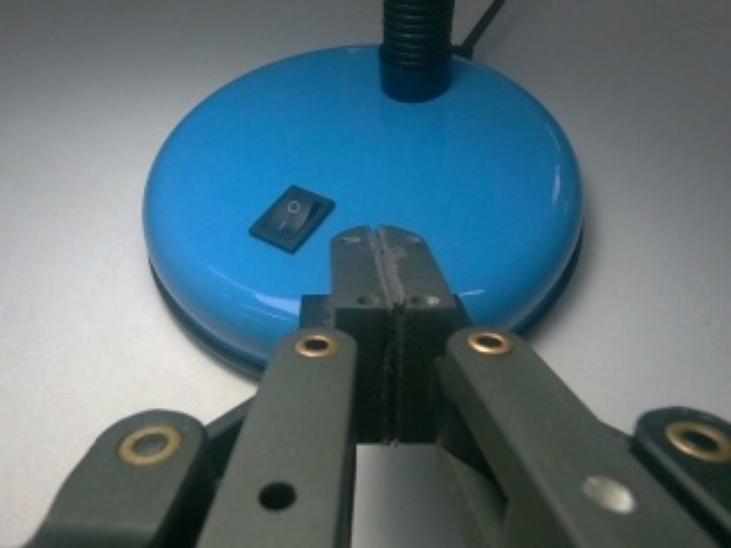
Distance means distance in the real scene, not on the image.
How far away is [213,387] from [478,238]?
82 mm

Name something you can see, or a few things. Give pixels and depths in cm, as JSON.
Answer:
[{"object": "black rocker switch", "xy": [293, 215], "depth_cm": 13.7}]

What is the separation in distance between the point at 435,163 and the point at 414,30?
41 millimetres

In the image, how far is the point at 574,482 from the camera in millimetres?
49

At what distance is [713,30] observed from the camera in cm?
23.5

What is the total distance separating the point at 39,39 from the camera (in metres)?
0.257

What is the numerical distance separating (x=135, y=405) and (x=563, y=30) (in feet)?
0.795

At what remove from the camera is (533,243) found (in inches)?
5.25

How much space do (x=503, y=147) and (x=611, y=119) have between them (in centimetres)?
7.4

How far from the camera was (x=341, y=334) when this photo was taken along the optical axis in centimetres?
7.3

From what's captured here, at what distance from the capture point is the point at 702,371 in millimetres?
135

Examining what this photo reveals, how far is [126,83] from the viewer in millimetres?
228

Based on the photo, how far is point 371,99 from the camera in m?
0.169

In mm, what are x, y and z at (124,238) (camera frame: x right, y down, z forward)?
(-84, -12, 168)

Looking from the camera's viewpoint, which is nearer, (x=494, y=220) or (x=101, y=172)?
(x=494, y=220)

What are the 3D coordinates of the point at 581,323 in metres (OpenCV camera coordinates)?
(0.061, 0.014, 0.145)

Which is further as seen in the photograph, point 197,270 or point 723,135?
point 723,135

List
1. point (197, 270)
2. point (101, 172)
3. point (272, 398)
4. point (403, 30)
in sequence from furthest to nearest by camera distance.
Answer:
point (101, 172), point (403, 30), point (197, 270), point (272, 398)
